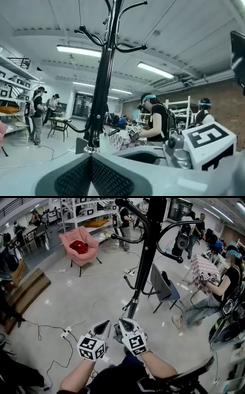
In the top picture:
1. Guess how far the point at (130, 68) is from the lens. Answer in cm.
In camera coordinates, the point at (130, 68) has a depth of 364.8 cm.
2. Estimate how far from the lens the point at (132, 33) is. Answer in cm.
Seen from the camera, the point at (132, 33) lies at a depth of 202.1 cm.
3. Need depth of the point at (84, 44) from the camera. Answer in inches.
The z-distance from the camera to the point at (84, 44) is 90.5 in.
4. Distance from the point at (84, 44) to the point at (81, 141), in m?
The real-world distance between the point at (81, 141) and the point at (84, 44) is approximately 2.477 m.
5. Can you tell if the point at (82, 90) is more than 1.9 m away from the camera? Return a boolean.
true
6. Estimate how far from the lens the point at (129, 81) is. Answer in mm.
In this image, the depth of the point at (129, 81) is roughly 4380 mm.
